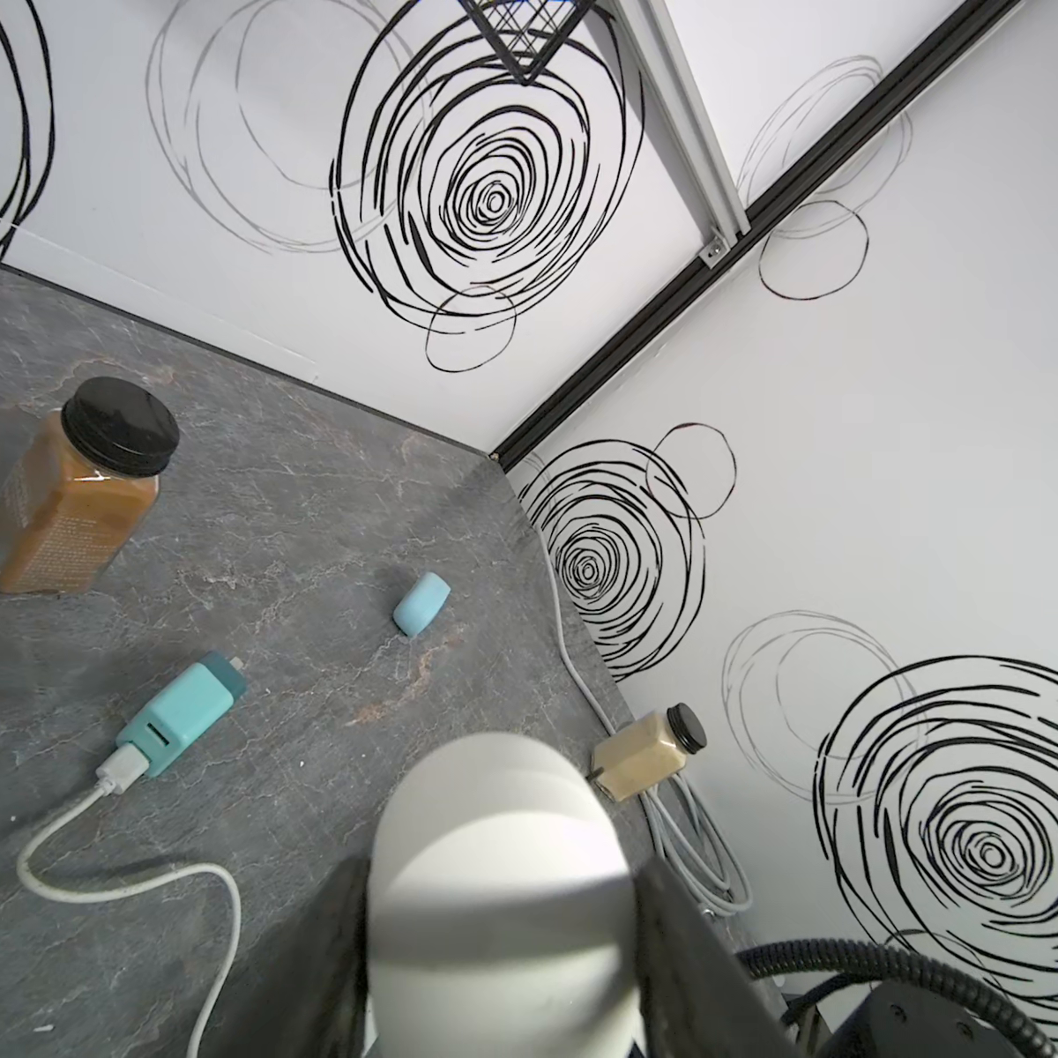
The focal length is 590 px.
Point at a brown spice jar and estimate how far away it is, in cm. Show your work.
Position in the image: (78, 494)
Opposite edges: (16, 592), (144, 389)
Apparent span = √((144 - 16)² + (592 - 389)²) = 240 px
Physical span ≈ 11.0 cm
Distance from the camera = focal length × physical span / apparent span = 590 × 11.0 / 240 = 27.0 cm
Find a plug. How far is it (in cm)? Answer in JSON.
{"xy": [208, 689], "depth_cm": 28.3}
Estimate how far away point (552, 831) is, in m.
0.081
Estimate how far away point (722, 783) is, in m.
0.716
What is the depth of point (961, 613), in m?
0.606
